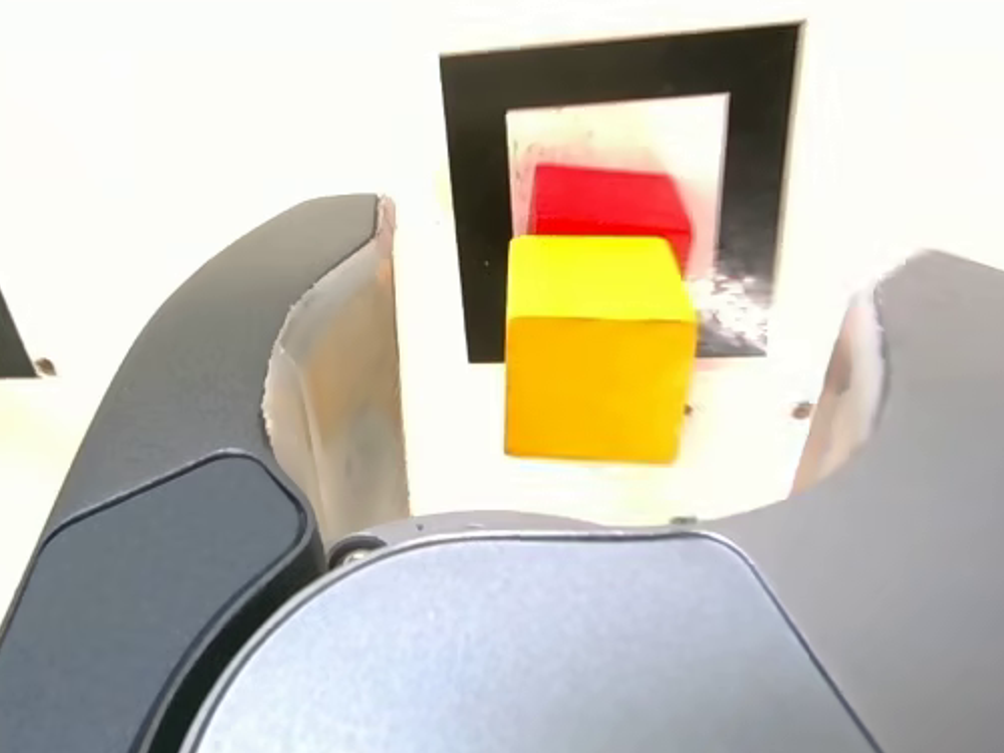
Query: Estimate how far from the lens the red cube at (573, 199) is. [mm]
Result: About 213 mm
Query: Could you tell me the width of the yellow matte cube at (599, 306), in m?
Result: About 0.040 m
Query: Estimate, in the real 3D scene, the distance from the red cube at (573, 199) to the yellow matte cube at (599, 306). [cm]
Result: About 5.0 cm
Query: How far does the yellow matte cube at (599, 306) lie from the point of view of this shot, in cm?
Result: About 17.1 cm
